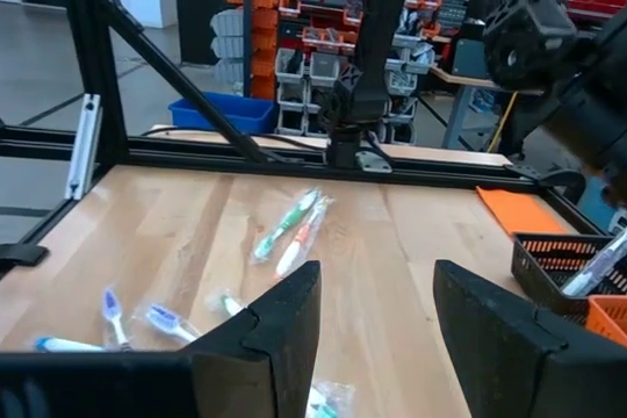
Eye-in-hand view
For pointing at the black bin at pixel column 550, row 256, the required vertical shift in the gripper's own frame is down.
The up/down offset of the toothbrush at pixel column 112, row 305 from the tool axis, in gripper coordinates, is 5.6 in down.
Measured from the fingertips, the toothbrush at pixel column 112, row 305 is 12.4 in away.
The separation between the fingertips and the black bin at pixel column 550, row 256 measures 17.3 in.
